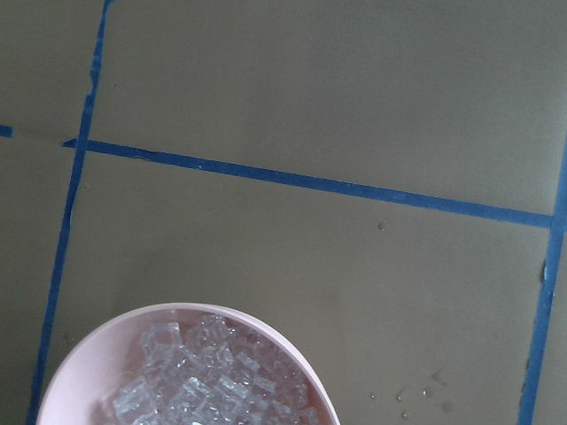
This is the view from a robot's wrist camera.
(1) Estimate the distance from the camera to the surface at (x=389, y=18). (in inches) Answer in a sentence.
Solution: The camera is separated from the surface at (x=389, y=18) by 13.3 inches.
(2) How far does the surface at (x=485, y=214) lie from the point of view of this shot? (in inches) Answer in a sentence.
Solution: From the lens, the surface at (x=485, y=214) is about 12.7 inches away.
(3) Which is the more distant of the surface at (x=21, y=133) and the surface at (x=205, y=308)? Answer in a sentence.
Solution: Of the surface at (x=21, y=133) and the surface at (x=205, y=308), the more remote from the camera is the surface at (x=21, y=133).
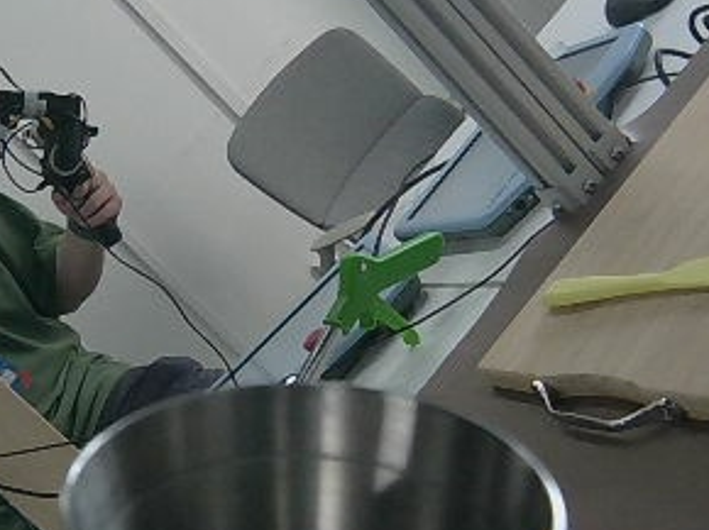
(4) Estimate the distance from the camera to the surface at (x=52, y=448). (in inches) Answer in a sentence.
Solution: The camera is separated from the surface at (x=52, y=448) by 48.9 inches.
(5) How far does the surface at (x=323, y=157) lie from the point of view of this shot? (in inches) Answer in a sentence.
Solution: From the lens, the surface at (x=323, y=157) is about 90.6 inches away.
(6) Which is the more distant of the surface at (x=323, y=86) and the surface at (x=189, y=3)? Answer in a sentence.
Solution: Of the surface at (x=323, y=86) and the surface at (x=189, y=3), the more remote from the camera is the surface at (x=189, y=3).
